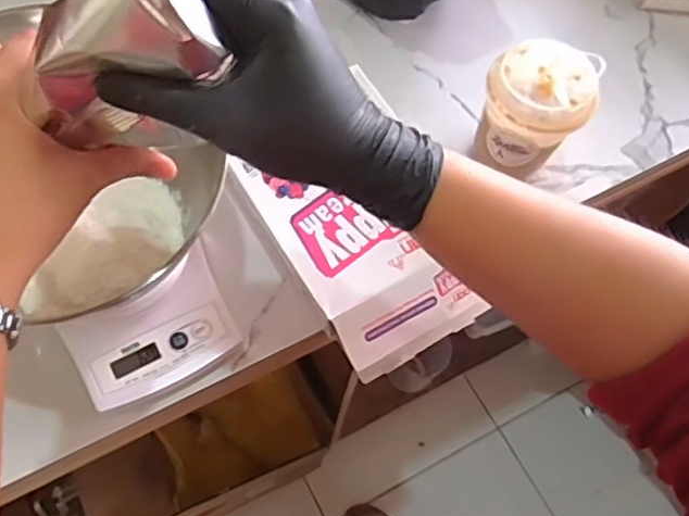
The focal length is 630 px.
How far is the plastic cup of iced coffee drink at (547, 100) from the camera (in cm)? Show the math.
Opposite edges: (561, 42), (509, 175)
Real size ~ 12.5 cm
Apparent size = sqrt((561 - 509)**2 + (175 - 42)**2) = 143 px
Distance = focal length * real size / apparent size = 630 * 12.5 / 143 = 55.1 cm
